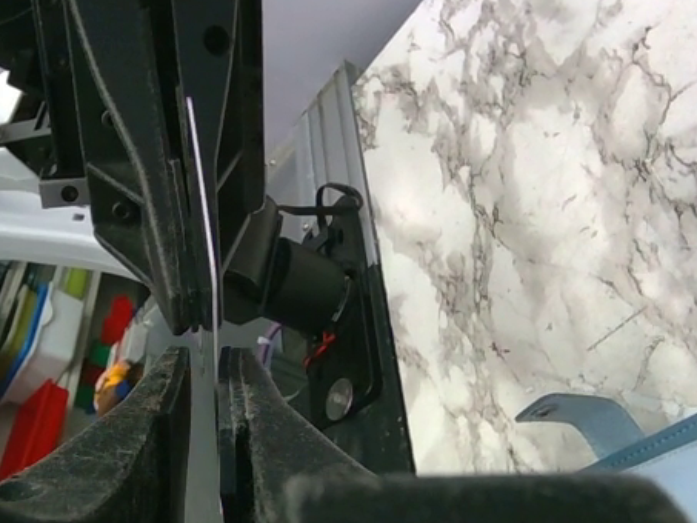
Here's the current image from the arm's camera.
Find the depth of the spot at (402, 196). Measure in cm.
51.8 centimetres
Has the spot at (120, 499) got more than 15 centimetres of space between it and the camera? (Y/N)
N
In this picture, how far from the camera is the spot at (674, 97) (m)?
0.349 metres
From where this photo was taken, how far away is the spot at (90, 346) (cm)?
230.5 centimetres
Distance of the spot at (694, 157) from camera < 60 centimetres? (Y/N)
Y
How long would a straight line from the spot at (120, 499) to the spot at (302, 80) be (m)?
0.685 metres
